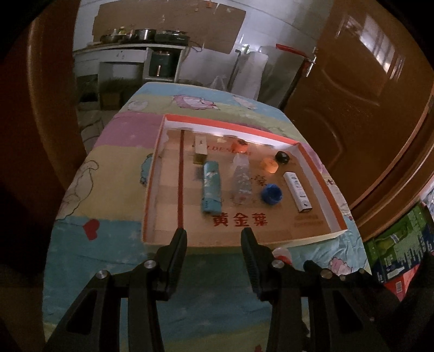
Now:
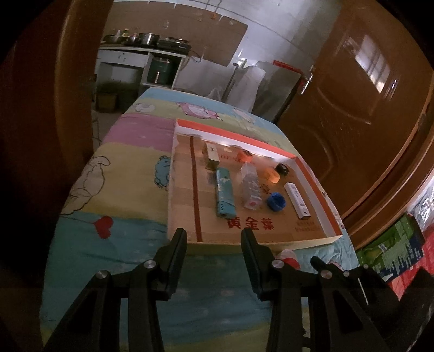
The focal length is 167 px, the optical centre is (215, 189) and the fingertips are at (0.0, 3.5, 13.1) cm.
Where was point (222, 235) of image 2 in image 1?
[207, 234]
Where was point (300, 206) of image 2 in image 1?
[300, 198]
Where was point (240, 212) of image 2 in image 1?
[229, 207]
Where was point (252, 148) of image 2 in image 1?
[248, 136]
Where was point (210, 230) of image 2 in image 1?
[193, 229]
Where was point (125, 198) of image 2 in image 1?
[111, 200]
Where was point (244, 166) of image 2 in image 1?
[236, 158]
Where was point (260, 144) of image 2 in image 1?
[257, 132]
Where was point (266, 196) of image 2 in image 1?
[260, 188]
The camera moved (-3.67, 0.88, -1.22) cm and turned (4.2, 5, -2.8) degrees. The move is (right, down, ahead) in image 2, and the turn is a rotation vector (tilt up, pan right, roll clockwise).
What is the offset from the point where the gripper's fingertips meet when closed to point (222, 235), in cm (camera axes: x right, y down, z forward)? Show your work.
In image 1: (207, 234)
Lens distortion: small
Without the rotation = (207, 234) rotated by (-4.2, -5, 2.8) degrees = (189, 247)
Parallax in x = 189 - 222 = -33 px
Pixels from centre = 189 - 215 = -26 px
Depth = (focal length * move right - pixels from centre * move ahead) / parallax = (167 * (-3.67) - (-26) * (-1.22)) / (-33) = (-612.89 - 31.72) / (-33) = -644.61 / (-33) = 19.5 cm
Right of the camera ≈ 0.9 cm
Down from the camera ≈ 5.6 cm
Offset = (right, down, depth) - fingertips = (0.9, 5.6, 19.5) - (0.0, 3.5, 13.1) = (0.9, 2.1, 6.4) cm
Would the fingertips close on that exact spot? no
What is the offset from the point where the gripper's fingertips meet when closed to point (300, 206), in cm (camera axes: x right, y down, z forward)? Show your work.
In image 1: (300, 198)
Lens distortion: too large to triangulate
Estimated depth ≈ 27.0 cm
Right of the camera ≈ 15.3 cm
Down from the camera ≈ 3.1 cm
Offset = (right, down, depth) - fingertips = (15.3, 3.1, 27.0) - (0.0, 3.5, 13.1) = (15.3, -0.4, 13.9) cm
Would the fingertips close on that exact spot? no
